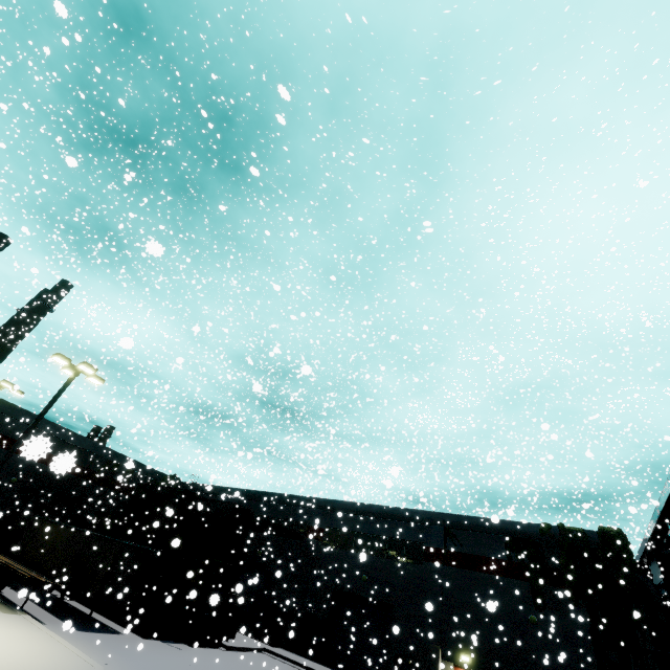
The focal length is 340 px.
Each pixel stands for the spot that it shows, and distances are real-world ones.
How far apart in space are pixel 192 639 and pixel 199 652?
1.23 metres

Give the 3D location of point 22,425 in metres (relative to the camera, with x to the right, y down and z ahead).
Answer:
(-28.74, 8.33, 30.81)

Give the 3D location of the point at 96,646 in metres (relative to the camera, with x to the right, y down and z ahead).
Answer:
(-11.08, 14.48, 15.58)

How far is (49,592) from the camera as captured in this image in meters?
17.2

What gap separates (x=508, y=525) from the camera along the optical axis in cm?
2373

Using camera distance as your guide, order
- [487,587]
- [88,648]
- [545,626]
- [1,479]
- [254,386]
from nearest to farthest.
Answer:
[254,386] → [88,648] → [545,626] → [487,587] → [1,479]

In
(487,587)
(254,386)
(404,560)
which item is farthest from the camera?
(404,560)

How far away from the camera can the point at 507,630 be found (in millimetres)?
20625

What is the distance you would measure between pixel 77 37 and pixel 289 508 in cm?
3505

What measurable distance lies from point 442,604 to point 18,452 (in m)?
37.5

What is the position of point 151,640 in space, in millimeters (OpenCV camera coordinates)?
(-10523, 17479, 19188)

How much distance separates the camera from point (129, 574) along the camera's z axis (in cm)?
1938

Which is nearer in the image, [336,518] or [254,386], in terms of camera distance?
[254,386]

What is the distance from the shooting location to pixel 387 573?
84.0ft

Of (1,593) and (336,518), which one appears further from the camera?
(336,518)

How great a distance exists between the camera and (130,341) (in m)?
4.38

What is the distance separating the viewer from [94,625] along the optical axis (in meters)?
18.9

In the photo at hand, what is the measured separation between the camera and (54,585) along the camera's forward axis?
1742 cm

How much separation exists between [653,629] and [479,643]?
9.45 m

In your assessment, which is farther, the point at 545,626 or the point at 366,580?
the point at 366,580

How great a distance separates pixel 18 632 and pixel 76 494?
23.9m

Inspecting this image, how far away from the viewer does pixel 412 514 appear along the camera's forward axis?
2717 cm

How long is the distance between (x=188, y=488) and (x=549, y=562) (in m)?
37.7
